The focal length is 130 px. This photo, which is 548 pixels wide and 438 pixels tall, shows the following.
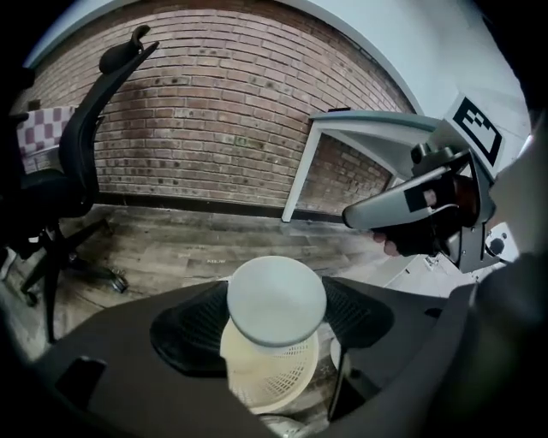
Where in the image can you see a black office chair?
(77, 162)

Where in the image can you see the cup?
(276,302)

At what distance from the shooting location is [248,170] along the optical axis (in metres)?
0.774

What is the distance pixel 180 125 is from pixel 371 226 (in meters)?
0.885

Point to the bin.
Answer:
[275, 380]

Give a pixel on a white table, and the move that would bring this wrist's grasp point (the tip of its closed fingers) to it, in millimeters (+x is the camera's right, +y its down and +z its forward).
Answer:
(360, 125), offset (306, -390, 256)

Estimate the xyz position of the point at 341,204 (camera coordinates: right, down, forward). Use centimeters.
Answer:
(62.3, -11.3, 115.0)

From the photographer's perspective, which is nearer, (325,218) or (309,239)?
(309,239)

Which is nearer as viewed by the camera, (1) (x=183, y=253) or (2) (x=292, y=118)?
(1) (x=183, y=253)

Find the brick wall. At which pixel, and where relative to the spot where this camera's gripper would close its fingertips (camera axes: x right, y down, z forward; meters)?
[223, 112], offset (-0.279, -0.606, 0.440)

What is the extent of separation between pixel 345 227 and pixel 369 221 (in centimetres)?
128.2

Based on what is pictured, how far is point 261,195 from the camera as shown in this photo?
89.6 centimetres

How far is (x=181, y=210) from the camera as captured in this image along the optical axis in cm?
77.8

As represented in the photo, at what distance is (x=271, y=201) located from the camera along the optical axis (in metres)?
0.944

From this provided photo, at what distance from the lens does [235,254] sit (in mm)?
637

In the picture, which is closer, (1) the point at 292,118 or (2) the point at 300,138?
(1) the point at 292,118

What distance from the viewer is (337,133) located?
67.4 centimetres

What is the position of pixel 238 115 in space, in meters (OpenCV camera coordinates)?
(-0.198, -0.543, 0.580)

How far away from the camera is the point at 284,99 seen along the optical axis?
578 millimetres

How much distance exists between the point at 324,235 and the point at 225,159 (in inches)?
35.41

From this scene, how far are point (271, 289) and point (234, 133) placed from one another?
782 mm

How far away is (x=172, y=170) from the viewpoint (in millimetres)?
639
